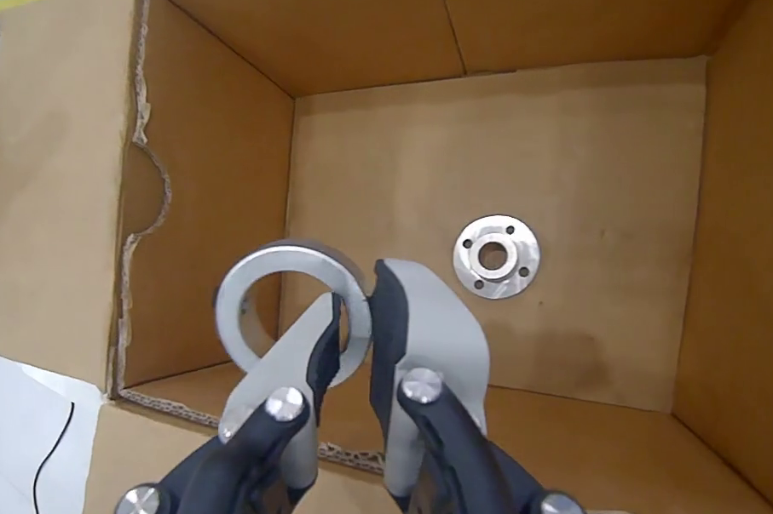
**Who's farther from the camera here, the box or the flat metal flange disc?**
The flat metal flange disc

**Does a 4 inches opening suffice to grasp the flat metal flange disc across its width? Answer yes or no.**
Yes

